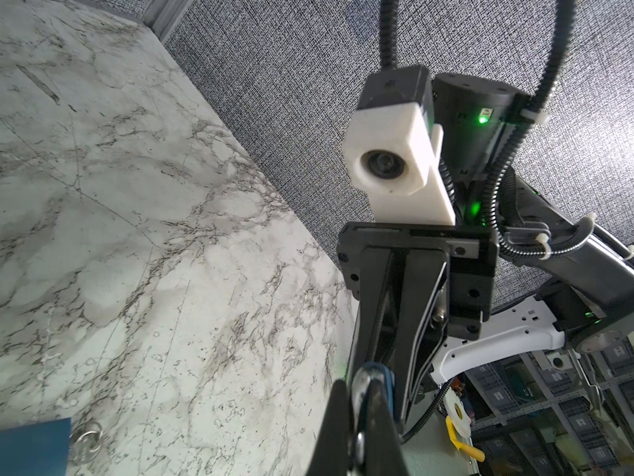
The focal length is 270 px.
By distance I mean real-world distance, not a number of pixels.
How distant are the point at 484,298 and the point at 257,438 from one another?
0.293 metres

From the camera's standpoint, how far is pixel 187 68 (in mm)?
660

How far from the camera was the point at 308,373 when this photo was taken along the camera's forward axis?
0.418 m

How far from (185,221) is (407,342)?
364 millimetres

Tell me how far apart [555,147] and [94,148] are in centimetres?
79.0

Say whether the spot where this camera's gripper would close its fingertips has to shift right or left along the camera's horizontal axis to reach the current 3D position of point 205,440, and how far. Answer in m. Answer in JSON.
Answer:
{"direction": "left", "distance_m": 0.120}

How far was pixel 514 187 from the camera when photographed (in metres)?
0.214

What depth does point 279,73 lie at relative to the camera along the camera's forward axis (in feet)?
2.011

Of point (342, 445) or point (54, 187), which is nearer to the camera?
point (342, 445)

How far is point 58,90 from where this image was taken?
0.367 m

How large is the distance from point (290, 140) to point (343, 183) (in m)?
0.158

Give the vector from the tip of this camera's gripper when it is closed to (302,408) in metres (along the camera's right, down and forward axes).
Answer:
(-0.031, 0.171, 0.283)

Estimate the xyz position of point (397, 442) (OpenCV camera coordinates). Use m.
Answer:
(0.021, 0.049, 0.066)

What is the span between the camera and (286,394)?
1.213 ft

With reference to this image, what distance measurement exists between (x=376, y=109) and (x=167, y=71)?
0.590m

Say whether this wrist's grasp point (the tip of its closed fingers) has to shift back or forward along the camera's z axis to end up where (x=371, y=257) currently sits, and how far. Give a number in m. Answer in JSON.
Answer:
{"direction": "forward", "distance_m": 0.062}

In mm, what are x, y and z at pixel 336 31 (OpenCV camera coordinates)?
(44, -395, 554)

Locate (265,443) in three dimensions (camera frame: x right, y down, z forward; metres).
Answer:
(-0.057, 0.222, 0.314)

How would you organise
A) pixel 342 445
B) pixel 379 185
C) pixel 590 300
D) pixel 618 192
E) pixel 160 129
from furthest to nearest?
pixel 618 192 > pixel 160 129 > pixel 590 300 > pixel 379 185 > pixel 342 445

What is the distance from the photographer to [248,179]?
571 millimetres

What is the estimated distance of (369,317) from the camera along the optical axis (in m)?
0.135

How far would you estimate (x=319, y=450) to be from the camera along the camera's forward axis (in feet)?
0.205

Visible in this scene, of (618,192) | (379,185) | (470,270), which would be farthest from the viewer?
(618,192)

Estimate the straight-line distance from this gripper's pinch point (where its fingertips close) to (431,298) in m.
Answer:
0.063

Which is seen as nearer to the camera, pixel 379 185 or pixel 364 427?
pixel 364 427

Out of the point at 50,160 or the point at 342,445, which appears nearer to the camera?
the point at 342,445

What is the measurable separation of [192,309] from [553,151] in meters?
0.725
